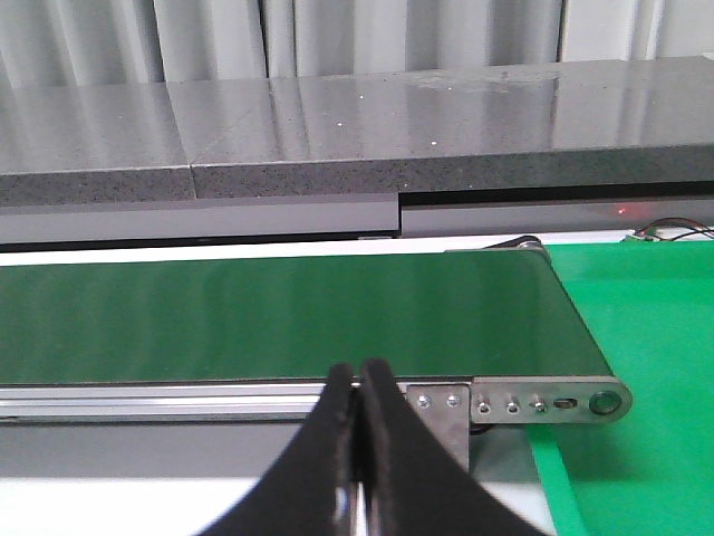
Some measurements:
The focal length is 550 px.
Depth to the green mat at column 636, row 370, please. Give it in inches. 15.3
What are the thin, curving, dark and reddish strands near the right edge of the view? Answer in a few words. Thin wires or cables.
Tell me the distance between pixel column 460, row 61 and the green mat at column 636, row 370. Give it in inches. 33.7
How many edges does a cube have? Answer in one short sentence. A cube has twelve edges.
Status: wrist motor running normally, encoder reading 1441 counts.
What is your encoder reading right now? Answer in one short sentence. My encoder reads 1441 counts.
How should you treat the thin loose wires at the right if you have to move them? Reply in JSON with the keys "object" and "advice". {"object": "thin loose wires", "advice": "Move them gently without pulling or pinching them, and keep them clear of moving parts."}
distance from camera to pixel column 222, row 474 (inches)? 13.2
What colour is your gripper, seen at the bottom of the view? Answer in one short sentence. My gripper is black.
